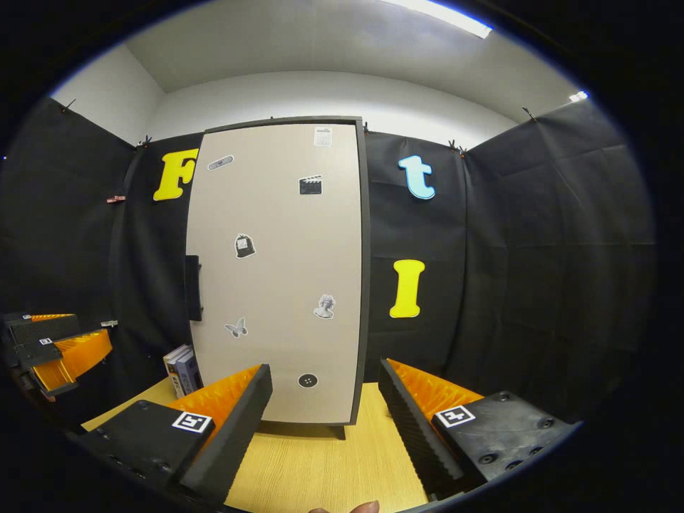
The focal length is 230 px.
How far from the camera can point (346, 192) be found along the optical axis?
376 mm

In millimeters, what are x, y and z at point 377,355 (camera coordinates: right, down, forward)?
(187, 544, 1013)

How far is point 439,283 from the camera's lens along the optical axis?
1024 millimetres

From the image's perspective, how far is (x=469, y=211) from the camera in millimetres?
1027

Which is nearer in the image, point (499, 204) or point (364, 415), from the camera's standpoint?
point (364, 415)

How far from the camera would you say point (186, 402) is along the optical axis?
0.06m

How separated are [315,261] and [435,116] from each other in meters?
1.51

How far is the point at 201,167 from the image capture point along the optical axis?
1.124ft

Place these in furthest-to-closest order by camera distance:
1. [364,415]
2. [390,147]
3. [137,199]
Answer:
[390,147], [137,199], [364,415]

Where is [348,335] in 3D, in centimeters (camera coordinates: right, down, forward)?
(1.3, 15.2, 36.9)

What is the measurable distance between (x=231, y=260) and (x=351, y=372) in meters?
0.31

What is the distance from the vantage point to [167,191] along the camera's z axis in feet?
2.37

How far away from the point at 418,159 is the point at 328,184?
884 millimetres

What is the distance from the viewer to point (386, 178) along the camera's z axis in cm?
99.1

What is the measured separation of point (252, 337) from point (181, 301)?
0.65 meters

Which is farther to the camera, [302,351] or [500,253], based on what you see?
[500,253]

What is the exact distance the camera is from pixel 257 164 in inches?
14.08

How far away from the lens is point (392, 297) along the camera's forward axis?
3.328 feet

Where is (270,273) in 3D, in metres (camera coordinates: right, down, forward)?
(-0.116, 0.031, 0.355)

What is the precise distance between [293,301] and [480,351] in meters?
0.94

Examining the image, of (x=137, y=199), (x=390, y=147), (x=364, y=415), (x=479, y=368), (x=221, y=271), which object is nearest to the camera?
(x=221, y=271)

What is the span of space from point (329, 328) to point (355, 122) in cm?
45.5

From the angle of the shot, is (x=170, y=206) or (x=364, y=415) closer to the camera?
(x=364, y=415)
